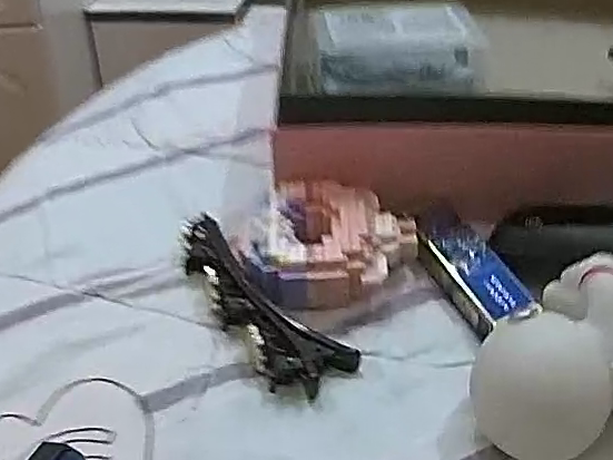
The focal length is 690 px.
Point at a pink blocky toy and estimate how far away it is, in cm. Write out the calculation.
Location: (322, 247)
Edge pixels: (241, 245), (415, 245)
Apparent size = 415 - 241 = 174 px
Real size ≈ 6.4 cm
Distance = focal length * real size / apparent size = 690 * 6.4 / 174 = 25.4 cm
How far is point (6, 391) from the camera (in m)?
0.21
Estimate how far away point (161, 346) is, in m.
0.23
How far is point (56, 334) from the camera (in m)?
0.23
